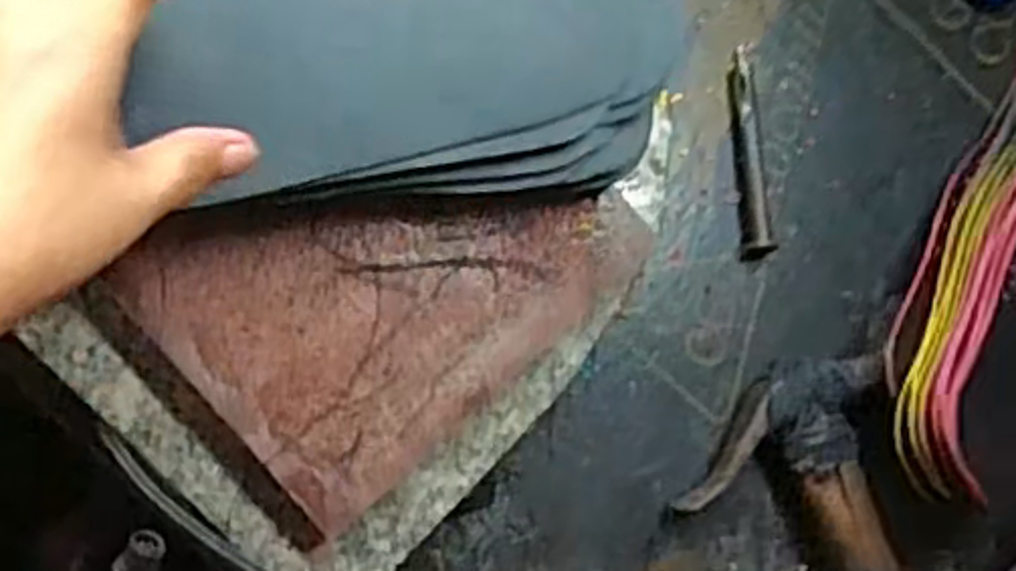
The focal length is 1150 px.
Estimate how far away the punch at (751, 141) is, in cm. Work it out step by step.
Edges: (741, 46), (758, 261)
Real size ≈ 9.6 cm
Apparent size = √((758 - 741)² + (261 - 46)²) = 216 px
Depth = focal length · real size / apparent size = 1150 · 9.6 / 216 = 51.1 cm
